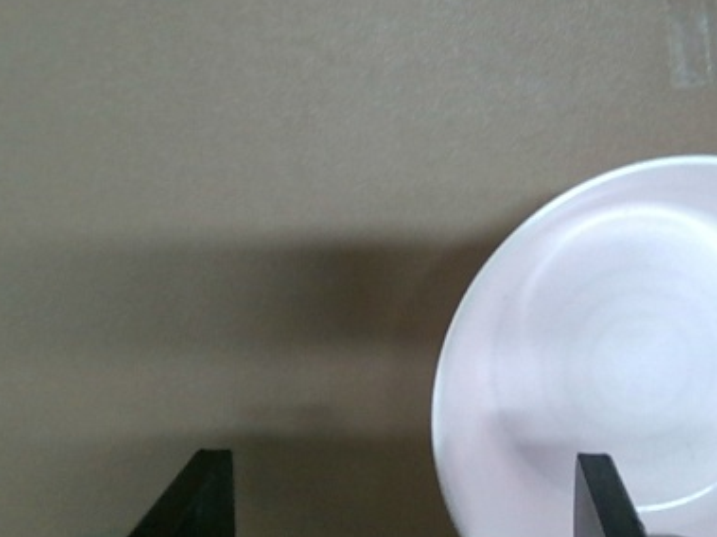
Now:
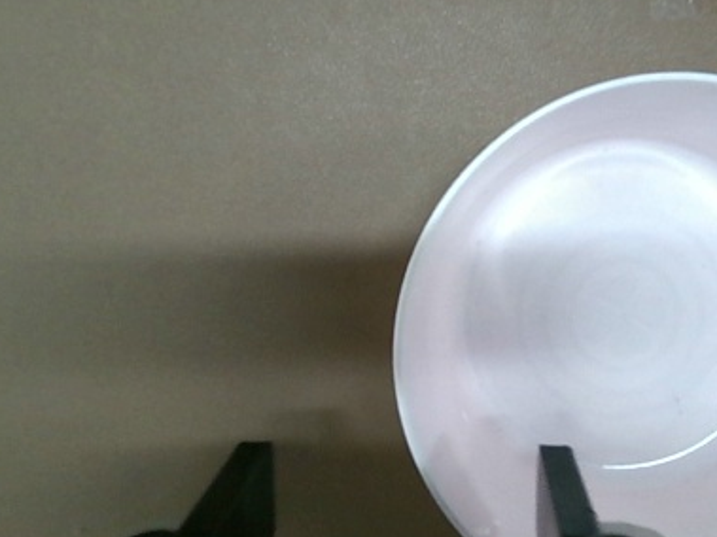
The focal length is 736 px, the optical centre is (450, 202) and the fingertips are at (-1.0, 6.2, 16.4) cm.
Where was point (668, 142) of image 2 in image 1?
[686, 205]
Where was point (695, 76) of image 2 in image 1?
[716, 160]
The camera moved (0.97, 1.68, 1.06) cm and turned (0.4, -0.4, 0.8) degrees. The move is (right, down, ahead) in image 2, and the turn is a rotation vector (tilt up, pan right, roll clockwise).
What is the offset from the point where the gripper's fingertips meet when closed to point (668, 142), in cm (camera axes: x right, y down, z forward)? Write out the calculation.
Same point in image 1: (686, 205)
Lens distortion: small
Corrected for the turn = (686, 205) rotated by (-0.4, 0.4, -0.8) degrees = (692, 207)
Disparity in y = 207 - 142 = 65 px
Pixels from centre = 207 - 202 = 5 px
Depth = (focal length × move down - pixels from centre × move ahead) / disparity = (736 × 1.68 - 5 × 1.06) / 65 = (1236.48 - 5.3) / 65 = 1231.18 / 65 = 18.9 cm
Right of the camera = (x - centre x) × depth / focal length = (668 - 450) × 18.9 / 736 = 5.6 cm
Down from the camera = (y - centre y) × depth / focal length = (142 - 202) × 18.9 / 736 = -1.5 cm
Offset = (right, down, depth) - fingertips = (5.6, -1.5, 18.9) - (-1.0, 6.2, 16.4) = (6.6, -7.7, 2.5) cm
Is that point where the fingertips would close? no
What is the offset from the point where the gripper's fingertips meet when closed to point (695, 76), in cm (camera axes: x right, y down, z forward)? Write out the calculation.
Same point in image 1: (716, 160)
Lens distortion: small
Corrected for the turn = (716, 160) rotated by (-0.4, 0.4, -0.8) degrees = (721, 161)
Disparity in y = 161 - 76 = 85 px
Pixels from centre = 161 - 202 = -41 px
Depth = (focal length × move down - pixels from centre × move ahead) / disparity = (736 × 1.68 - (-41) × 1.06) / 85 = (1236.48 - (-43.46)) / 85 = 1279.94 / 85 = 15.1 cm
Right of the camera = (x - centre x) × depth / focal length = (695 - 450) × 15.1 / 736 = 5.0 cm
Down from the camera = (y - centre y) × depth / focal length = (76 - 202) × 15.1 / 736 = -2.6 cm
Offset = (right, down, depth) - fingertips = (5.0, -2.6, 15.1) - (-1.0, 6.2, 16.4) = (6.0, -8.8, -1.3) cm
Is that point where the fingertips would close? no
